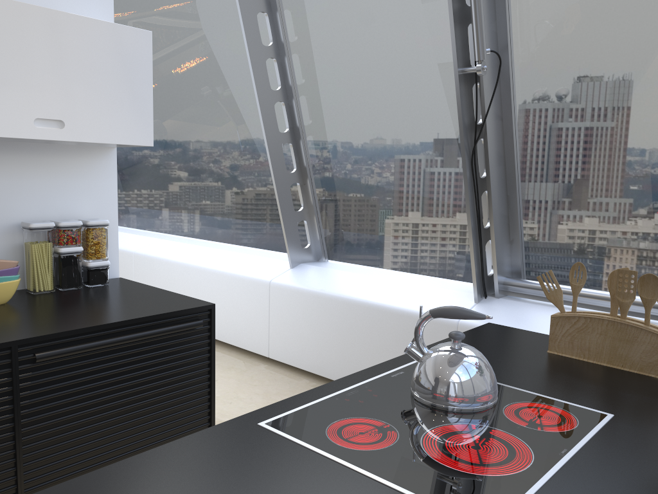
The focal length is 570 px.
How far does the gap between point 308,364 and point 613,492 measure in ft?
9.86

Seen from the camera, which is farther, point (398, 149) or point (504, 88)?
point (398, 149)

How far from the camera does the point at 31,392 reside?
1.90 meters

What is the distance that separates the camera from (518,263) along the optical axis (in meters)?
3.33

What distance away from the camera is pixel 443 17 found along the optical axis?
3120 millimetres

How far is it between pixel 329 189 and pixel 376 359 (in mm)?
1321

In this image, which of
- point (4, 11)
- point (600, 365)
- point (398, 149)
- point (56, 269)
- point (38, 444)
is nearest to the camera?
point (600, 365)

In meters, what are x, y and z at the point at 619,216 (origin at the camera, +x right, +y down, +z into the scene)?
(1.47, -0.15, 2.88)

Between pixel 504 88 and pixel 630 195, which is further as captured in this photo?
pixel 504 88

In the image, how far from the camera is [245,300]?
435 cm

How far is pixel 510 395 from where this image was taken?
1472 mm

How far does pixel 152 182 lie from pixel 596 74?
435cm

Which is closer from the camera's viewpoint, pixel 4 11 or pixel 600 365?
pixel 600 365

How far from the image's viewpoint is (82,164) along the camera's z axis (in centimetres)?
276

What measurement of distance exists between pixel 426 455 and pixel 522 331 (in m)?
1.10

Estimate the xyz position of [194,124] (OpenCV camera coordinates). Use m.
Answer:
(-1.17, -1.07, 4.97)

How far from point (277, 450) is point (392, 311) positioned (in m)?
2.32

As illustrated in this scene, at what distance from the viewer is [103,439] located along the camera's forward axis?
2.11 metres

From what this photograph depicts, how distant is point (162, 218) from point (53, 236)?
336 cm

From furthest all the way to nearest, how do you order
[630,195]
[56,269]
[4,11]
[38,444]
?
[630,195]
[56,269]
[4,11]
[38,444]

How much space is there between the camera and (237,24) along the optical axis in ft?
13.7

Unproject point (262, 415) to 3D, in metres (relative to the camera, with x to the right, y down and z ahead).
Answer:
(-0.15, 0.39, 1.32)

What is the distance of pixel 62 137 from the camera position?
2340mm
